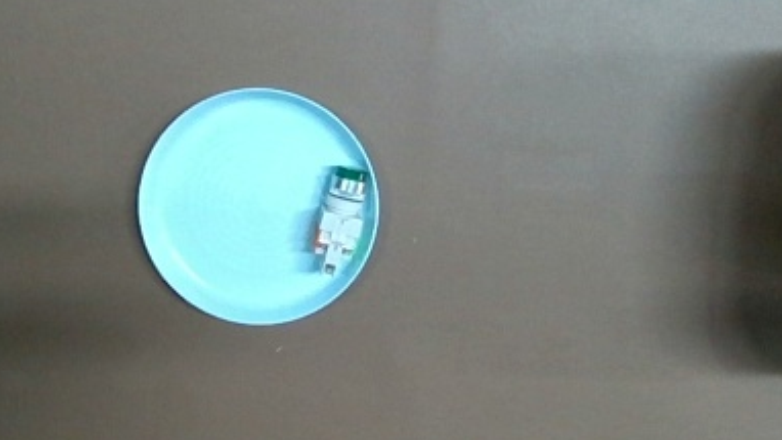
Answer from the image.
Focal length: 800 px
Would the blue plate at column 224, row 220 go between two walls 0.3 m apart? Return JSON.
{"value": true}
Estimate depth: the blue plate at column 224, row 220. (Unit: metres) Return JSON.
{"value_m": 0.63}
